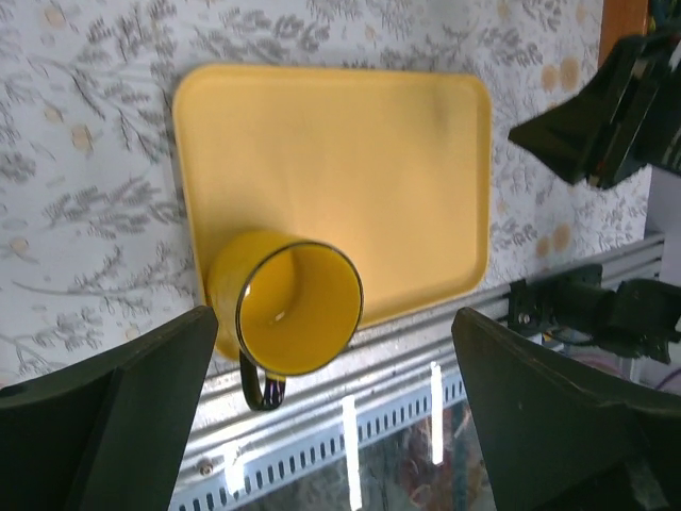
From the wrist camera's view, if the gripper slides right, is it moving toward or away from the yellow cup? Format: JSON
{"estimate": "away from"}
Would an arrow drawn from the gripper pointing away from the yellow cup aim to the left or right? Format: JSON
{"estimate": "right"}
